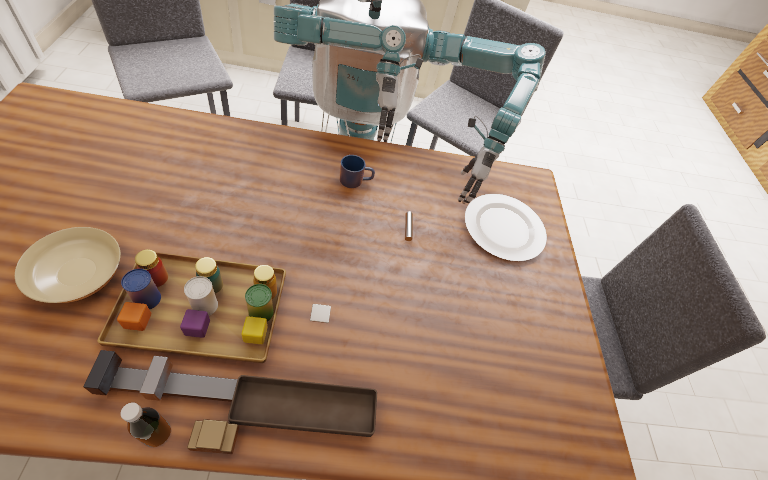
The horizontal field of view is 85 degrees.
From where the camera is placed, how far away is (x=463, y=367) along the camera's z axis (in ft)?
3.556

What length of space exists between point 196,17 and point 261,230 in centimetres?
153.0

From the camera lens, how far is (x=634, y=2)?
14.651ft

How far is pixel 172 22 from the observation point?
6.840 feet

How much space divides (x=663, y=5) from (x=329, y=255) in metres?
5.191

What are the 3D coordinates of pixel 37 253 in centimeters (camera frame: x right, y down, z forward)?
(-86.3, 3.4, 104.4)

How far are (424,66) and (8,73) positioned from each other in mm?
2397

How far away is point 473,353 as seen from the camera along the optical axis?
1112mm

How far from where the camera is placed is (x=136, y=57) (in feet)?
6.629

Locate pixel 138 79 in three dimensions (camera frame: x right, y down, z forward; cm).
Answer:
(-113.0, -73.8, 192.9)

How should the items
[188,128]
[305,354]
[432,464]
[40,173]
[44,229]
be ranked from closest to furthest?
[432,464], [305,354], [44,229], [40,173], [188,128]

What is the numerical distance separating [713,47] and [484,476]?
547.7cm

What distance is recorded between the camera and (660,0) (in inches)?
174.67

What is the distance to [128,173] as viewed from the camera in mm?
1276

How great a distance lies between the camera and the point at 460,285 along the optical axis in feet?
4.045

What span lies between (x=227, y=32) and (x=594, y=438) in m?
2.936

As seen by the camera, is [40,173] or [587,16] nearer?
[40,173]

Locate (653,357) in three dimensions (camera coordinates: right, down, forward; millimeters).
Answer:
(866, 378, 1348)

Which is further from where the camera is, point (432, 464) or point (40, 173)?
point (40, 173)

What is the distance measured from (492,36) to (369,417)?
1.865m

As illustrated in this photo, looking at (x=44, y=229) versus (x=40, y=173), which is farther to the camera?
(x=40, y=173)

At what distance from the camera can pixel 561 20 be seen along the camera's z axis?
424.7 centimetres

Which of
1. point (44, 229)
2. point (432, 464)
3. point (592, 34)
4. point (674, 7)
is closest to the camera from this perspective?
point (432, 464)
